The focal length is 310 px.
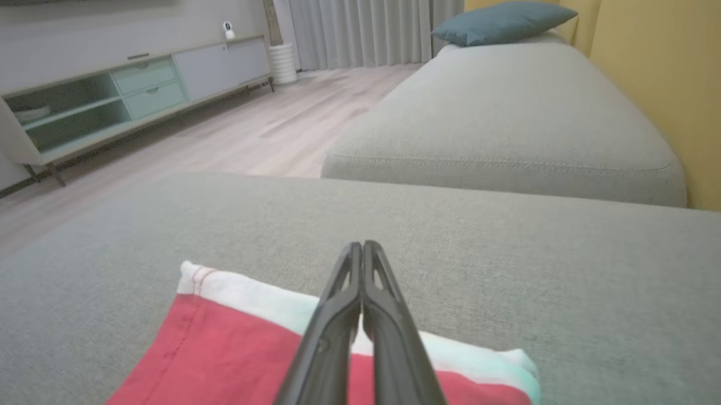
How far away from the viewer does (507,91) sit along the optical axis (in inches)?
25.21

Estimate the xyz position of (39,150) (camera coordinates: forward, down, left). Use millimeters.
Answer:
(1602, -282, 1731)

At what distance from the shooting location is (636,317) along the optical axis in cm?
15.8

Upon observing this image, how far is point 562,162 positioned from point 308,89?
9.185ft

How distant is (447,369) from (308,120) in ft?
6.77

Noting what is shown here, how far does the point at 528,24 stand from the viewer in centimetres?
133.6

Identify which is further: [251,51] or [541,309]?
[251,51]

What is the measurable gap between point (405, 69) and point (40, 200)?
3.00 meters

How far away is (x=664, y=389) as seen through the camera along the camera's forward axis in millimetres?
125

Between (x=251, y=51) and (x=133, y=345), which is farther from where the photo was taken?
(x=251, y=51)

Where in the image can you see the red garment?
[207, 364]

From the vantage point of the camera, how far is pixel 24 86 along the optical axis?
165.0 cm

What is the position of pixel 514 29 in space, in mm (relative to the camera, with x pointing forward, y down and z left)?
(1335, -727, -644)

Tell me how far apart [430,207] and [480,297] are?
4.84 inches

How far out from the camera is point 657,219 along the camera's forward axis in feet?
0.80

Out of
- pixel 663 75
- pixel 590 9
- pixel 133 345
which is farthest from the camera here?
pixel 590 9

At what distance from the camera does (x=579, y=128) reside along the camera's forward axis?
0.47m

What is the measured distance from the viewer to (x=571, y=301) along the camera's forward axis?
173 millimetres
